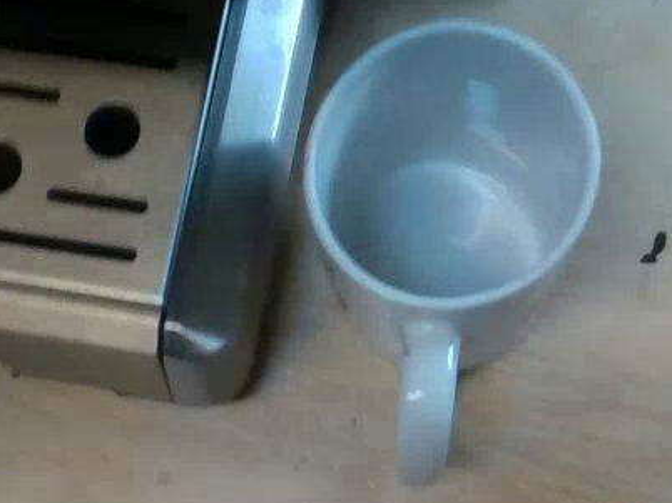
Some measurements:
Out of the white mug at 452,176 and the mug handle at 430,360, closest to the camera is the mug handle.
The mug handle at 430,360 is approximately 1.6 cm in width.
Between the white mug at 452,176 and the mug handle at 430,360, the distance is 11.3 cm.
